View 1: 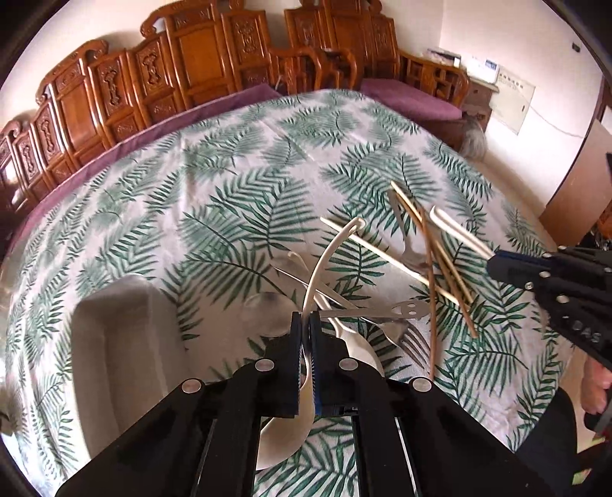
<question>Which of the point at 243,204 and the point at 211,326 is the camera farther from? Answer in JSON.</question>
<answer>{"value": "point at 243,204"}</answer>
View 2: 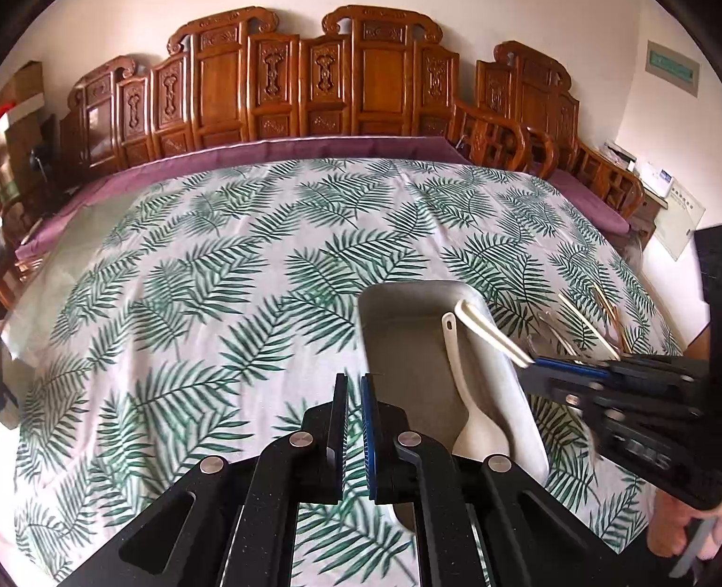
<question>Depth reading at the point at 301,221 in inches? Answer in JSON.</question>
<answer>{"value_in": 16.5}</answer>
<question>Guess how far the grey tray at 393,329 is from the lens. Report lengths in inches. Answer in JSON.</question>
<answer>{"value_in": 11.3}</answer>
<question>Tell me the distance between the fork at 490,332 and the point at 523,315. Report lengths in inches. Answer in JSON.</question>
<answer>{"value_in": 7.6}</answer>
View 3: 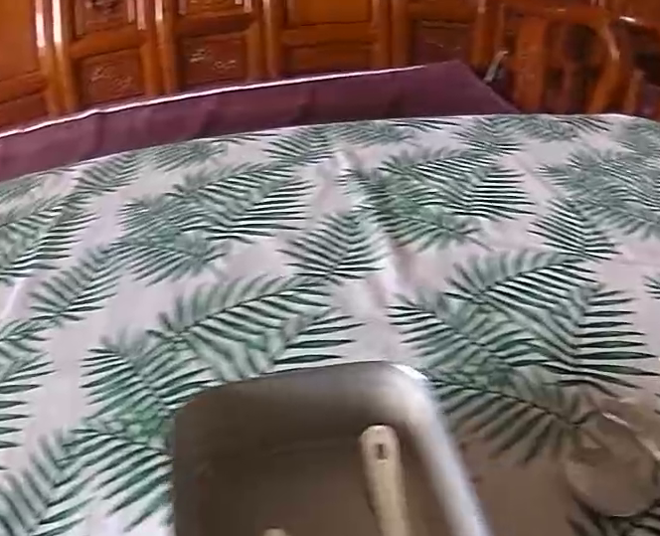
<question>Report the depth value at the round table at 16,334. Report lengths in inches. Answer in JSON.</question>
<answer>{"value_in": 16.2}</answer>
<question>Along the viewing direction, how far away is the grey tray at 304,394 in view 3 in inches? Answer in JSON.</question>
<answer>{"value_in": 11.4}</answer>
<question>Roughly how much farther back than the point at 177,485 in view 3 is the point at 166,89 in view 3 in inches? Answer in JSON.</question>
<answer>{"value_in": 39.7}</answer>
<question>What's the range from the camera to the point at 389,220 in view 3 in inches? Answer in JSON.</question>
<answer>{"value_in": 20.1}</answer>
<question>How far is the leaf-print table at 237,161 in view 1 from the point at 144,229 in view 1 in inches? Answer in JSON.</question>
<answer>{"value_in": 7.2}</answer>
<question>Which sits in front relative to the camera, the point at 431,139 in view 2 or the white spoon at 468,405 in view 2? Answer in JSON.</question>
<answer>{"value": "white spoon at 468,405 in view 2"}</answer>
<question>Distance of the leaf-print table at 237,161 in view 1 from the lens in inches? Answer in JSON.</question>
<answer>{"value_in": 13.7}</answer>
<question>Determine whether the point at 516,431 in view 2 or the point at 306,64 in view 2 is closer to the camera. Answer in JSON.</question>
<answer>{"value": "point at 516,431 in view 2"}</answer>
